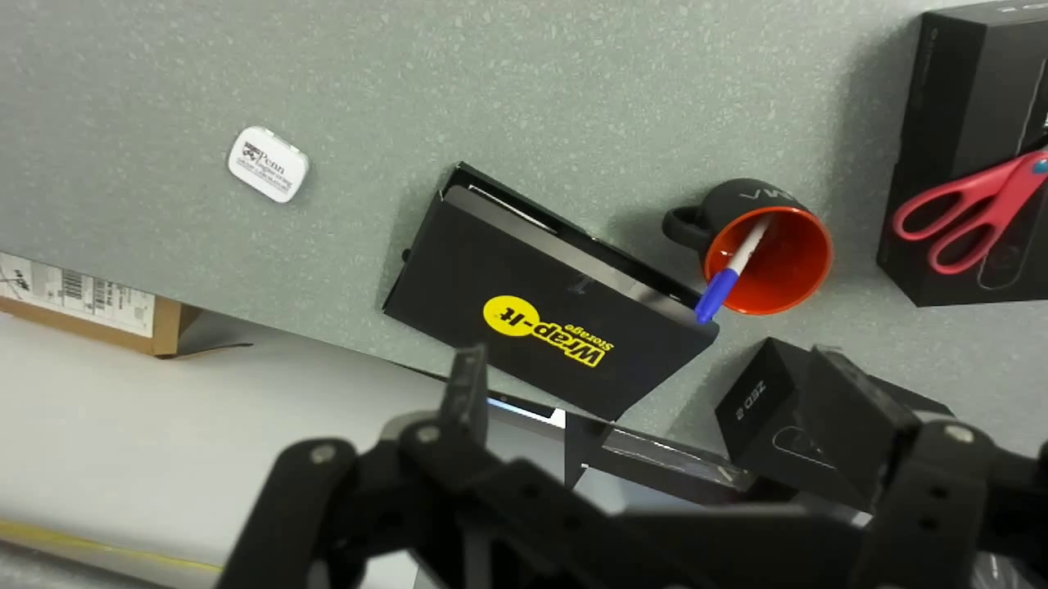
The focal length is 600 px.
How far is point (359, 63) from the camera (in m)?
0.472
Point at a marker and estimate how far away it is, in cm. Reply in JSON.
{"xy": [722, 283], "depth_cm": 44.2}
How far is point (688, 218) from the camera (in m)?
0.484
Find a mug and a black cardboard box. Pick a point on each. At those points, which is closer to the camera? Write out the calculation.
Mug: pixel (788, 268), depth ≈ 47.9 cm
Black cardboard box: pixel (773, 448), depth ≈ 54.0 cm
Depths: 47.9 < 54.0
Closer: mug
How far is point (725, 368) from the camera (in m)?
0.597
